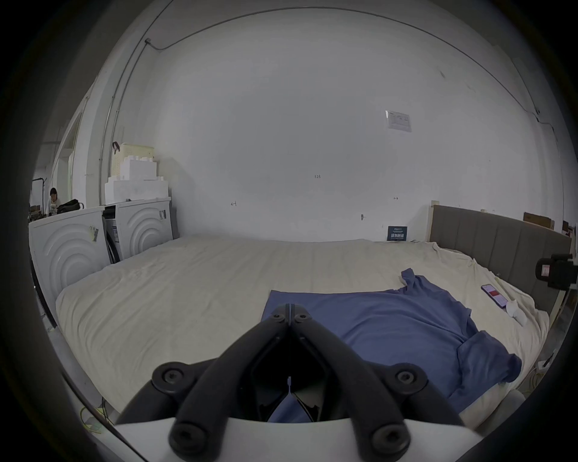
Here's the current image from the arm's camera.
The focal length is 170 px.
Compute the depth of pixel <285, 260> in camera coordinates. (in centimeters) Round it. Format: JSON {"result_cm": 82}
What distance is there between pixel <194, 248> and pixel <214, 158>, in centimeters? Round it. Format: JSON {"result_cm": 75}
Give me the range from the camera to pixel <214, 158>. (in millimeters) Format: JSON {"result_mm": 1226}
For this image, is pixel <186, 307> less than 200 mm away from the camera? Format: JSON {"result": false}
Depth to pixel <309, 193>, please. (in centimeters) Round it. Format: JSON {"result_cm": 120}
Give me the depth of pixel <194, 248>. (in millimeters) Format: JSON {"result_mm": 964}
